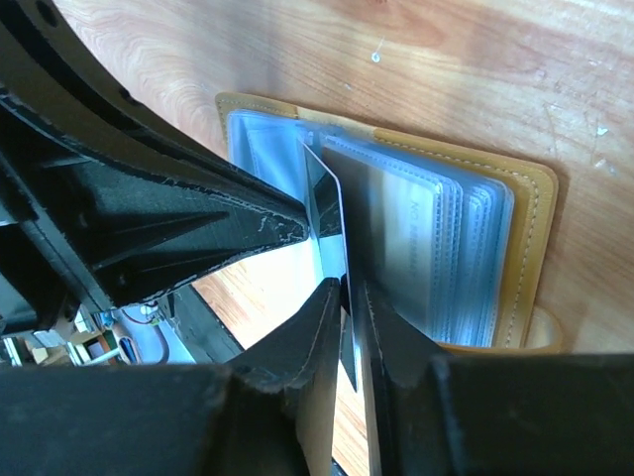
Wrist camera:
Operator: How far away does pixel (197, 124) sit from the point where this was shot? A rough figure will do.
Robot: 251 millimeters.
Operator: Quick one: depth of pixel (377, 349)? A rough figure will do.
Robot: 82 millimeters.
Operator: How far from the camera would you say pixel (197, 149) is? A rough figure will do.
Robot: 162 millimeters.
Operator: What's the depth of pixel (449, 146) in this frame? A rough figure will do.
Robot: 119 millimeters.
Operator: Estimate the distance from the camera to pixel (281, 266). A rough figure will do.
Robot: 233 millimeters.
